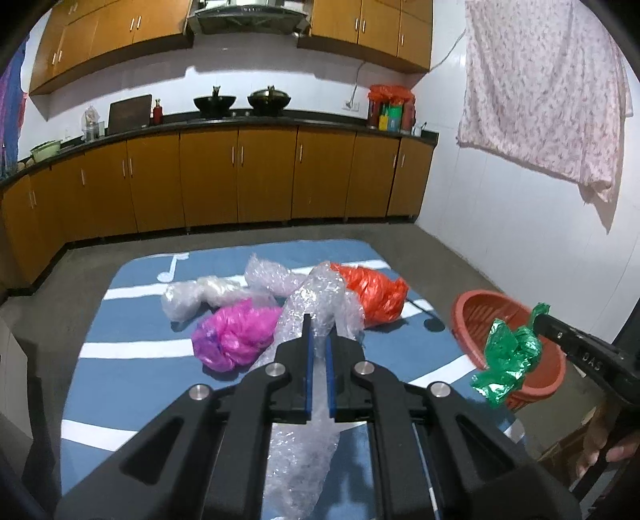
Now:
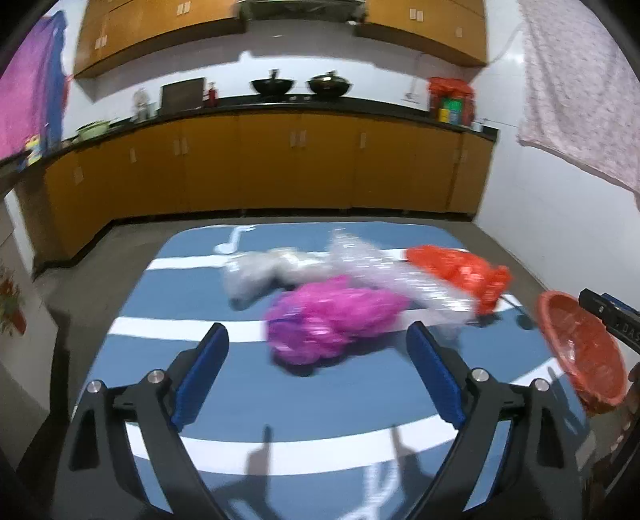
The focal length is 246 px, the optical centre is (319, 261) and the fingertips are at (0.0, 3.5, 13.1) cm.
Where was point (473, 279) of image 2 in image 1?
[368, 292]
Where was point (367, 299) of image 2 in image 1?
[268, 317]
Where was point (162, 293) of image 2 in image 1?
[117, 320]
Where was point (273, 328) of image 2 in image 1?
[198, 345]
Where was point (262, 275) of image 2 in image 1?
[192, 301]
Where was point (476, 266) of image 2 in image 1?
[373, 280]
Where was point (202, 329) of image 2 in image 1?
[150, 348]
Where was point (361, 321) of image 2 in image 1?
[263, 335]
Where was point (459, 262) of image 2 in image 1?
[357, 278]
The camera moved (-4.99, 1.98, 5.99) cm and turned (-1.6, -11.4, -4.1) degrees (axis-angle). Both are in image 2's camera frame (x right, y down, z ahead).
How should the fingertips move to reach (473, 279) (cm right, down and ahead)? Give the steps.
Same point in image 1: (368, 292)
Lens distortion: too large to triangulate
Depth by eye ≈ 23.9 cm
Right of the camera ≈ 17.5 cm
Down from the camera ≈ 2.0 cm
Offset = (right, down, depth) − fingertips = (17.5, 2.0, 23.9) − (0.0, 3.5, 13.1) = (17.5, -1.5, 10.8) cm
Between the fingers? no
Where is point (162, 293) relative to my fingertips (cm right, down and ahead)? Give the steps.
Same point in image 1: (117, 320)
Lens distortion: too large to triangulate
Depth by eye ≈ 26.9 cm
Right of the camera ≈ -20.3 cm
Down from the camera ≈ 4.2 cm
Offset = (right, down, depth) − fingertips = (-20.3, 4.2, 26.9) − (0.0, 3.5, 13.1) = (-20.3, 0.7, 13.8) cm
Between the fingers? no
